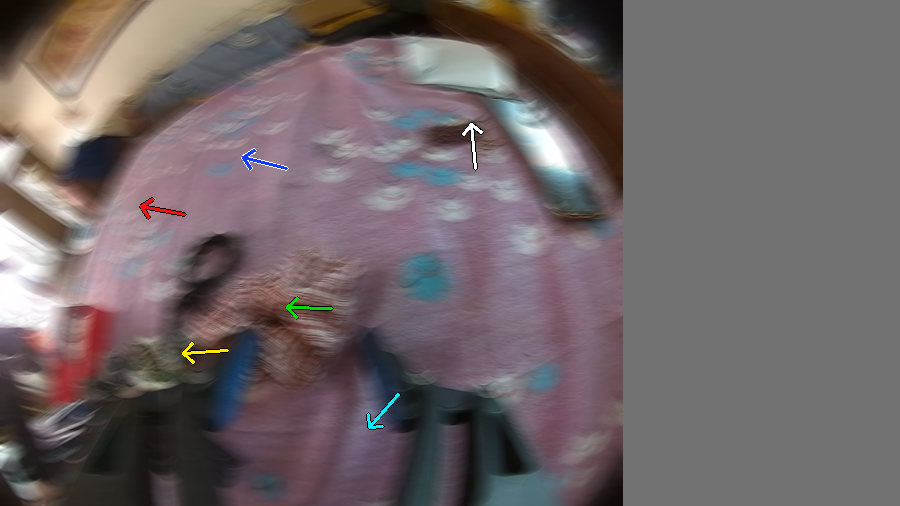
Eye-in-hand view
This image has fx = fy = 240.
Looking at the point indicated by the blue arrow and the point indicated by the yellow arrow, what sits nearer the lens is the point indicated by the yellow arrow.
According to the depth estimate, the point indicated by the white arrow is 5.7 in from the camera.
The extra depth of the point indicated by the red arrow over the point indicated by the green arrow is 7.5 in.
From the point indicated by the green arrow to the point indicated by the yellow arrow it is 4.0 in.
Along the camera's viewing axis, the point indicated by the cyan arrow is 4.1 in out.
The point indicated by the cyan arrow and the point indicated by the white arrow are 9.5 in apart.
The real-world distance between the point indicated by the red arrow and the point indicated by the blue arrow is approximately 8.3 in.
